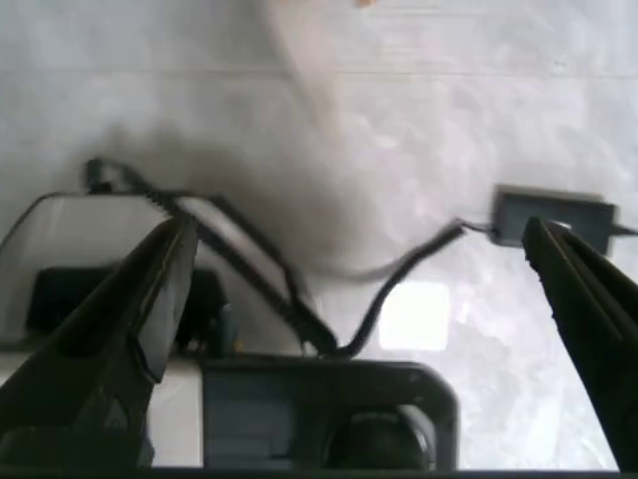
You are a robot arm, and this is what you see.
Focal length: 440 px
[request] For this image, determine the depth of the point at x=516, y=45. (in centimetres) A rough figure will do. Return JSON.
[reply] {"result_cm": 72}
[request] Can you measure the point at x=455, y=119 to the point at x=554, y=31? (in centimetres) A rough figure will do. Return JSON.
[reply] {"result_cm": 22}
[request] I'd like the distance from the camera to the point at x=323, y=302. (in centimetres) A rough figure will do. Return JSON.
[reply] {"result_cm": 83}
